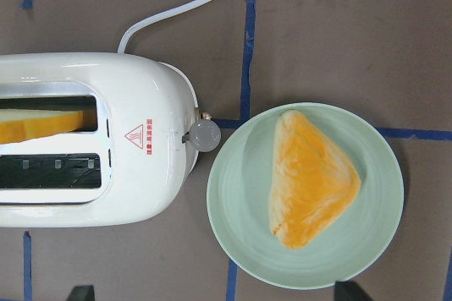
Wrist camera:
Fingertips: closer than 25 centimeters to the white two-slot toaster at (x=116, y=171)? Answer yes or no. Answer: Yes
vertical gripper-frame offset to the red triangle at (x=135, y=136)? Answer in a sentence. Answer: In the gripper frame, the vertical correction needed to align with the red triangle at (x=135, y=136) is 5.4 centimeters up.
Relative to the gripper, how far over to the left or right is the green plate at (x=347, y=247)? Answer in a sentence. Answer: With respect to the gripper tips, the lateral displacement of the green plate at (x=347, y=247) is 16.3 centimeters to the right.
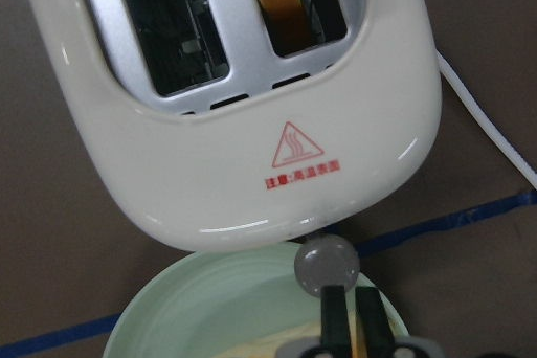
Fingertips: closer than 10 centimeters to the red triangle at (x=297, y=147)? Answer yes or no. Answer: Yes
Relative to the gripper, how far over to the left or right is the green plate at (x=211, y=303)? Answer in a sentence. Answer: With respect to the gripper tips, the lateral displacement of the green plate at (x=211, y=303) is 7.7 centimeters to the left.
